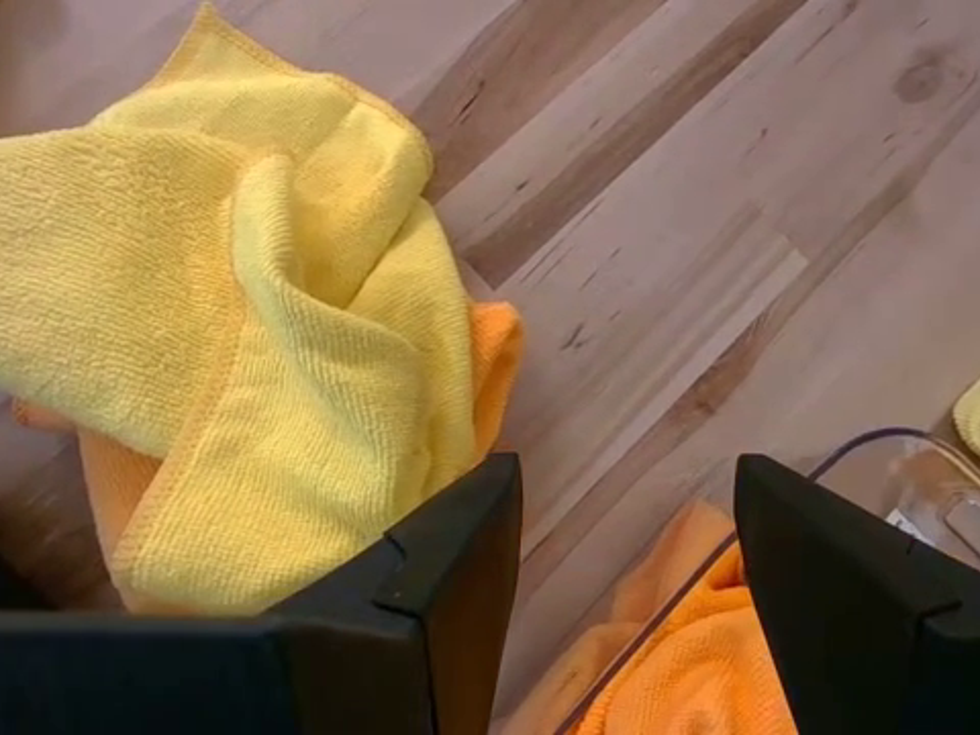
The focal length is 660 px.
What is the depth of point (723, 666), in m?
0.221
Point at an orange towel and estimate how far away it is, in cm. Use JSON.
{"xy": [119, 470], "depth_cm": 22.1}
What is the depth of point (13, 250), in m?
0.199
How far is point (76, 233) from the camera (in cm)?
20.6
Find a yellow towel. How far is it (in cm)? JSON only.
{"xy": [188, 274], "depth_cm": 22.5}
